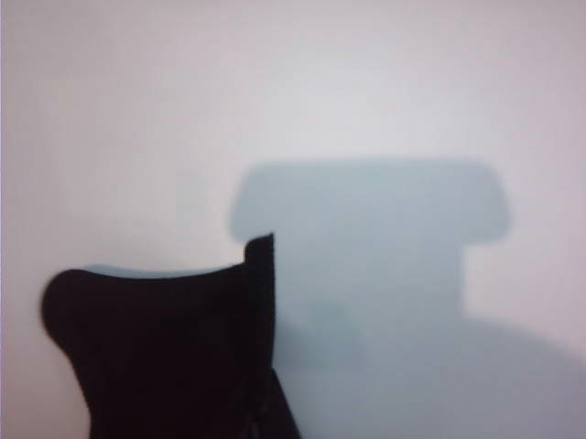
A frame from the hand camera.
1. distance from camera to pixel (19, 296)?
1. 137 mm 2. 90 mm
1
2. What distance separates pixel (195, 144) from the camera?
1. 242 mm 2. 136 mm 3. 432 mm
2
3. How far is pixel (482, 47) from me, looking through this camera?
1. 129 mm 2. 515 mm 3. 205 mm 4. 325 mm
1
